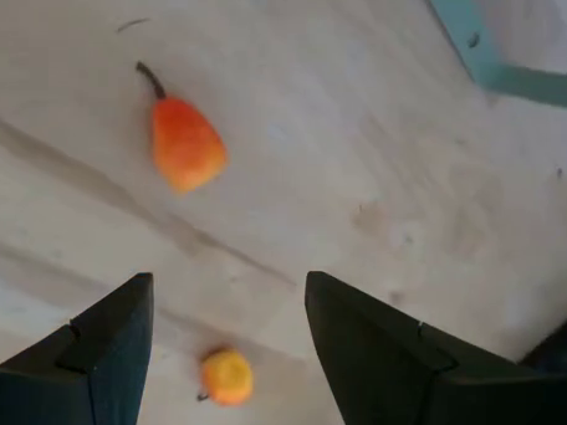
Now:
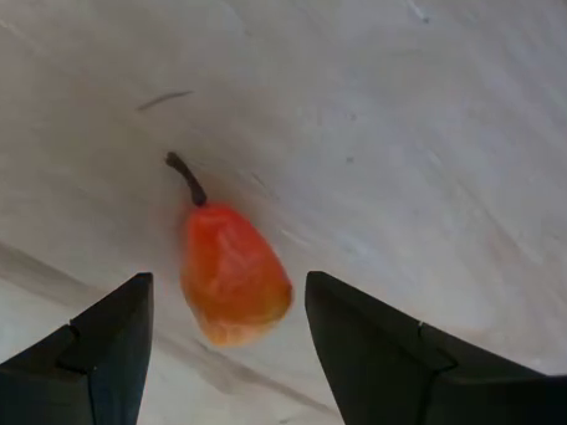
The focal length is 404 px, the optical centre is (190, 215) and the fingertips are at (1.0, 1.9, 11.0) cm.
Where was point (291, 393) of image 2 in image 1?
[239, 255]
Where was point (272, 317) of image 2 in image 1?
[216, 169]
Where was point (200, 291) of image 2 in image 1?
[162, 157]
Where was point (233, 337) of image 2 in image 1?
[188, 181]
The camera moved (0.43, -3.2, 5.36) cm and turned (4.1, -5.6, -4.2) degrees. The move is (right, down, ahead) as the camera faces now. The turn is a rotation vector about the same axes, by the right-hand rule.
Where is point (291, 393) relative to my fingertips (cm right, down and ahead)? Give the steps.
Match in image 1: (239, 255)
Lens distortion: small
With the camera's turn undone = (239, 255) rotated by (-4.1, 5.6, 4.2) degrees = (276, 290)
Disparity in y = 290 - 393 = -103 px
Pixels from centre = 290 - 215 = 75 px
Depth = (focal length * move down - pixels from centre * move ahead) / disparity = (404 * (-3.2) - 75 * 5.36) / (-103) = (-1292.8 - 402) / (-103) = -1694.8 / (-103) = 16.5 cm
Right of the camera = (x - centre x) * depth / focal length = (291 - 190) * 16.5 / 404 = 4.1 cm
Down from the camera = (y - centre y) * depth / focal length = (393 - 215) * 16.5 / 404 = 7.3 cm
From the fingertips = (right, down, depth) - fingertips = (4.1, 7.3, 16.5) - (1.0, 1.9, 11.0) = (3.1, 5.4, 5.5) cm
Between the fingers? no
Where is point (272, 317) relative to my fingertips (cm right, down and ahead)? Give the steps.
Match in image 1: (216, 169)
Lens distortion: small
With the camera's turn undone = (216, 169) rotated by (-4.1, 5.6, 4.2) degrees = (258, 201)
Disparity in y = 201 - 317 = -116 px
Pixels from centre = 201 - 215 = -14 px
Depth = (focal length * move down - pixels from centre * move ahead) / disparity = (404 * (-3.2) - (-14) * 5.36) / (-116) = (-1292.8 - (-75.04)) / (-116) = -1217.76 / (-116) = 10.5 cm
Right of the camera = (x - centre x) * depth / focal length = (272 - 190) * 10.5 / 404 = 2.1 cm
Down from the camera = (y - centre y) * depth / focal length = (317 - 215) * 10.5 / 404 = 2.7 cm
From the fingertips = (right, down, depth) - fingertips = (2.1, 2.7, 10.5) - (1.0, 1.9, 11.0) = (1.1, 0.8, -0.5) cm
Between the fingers? yes
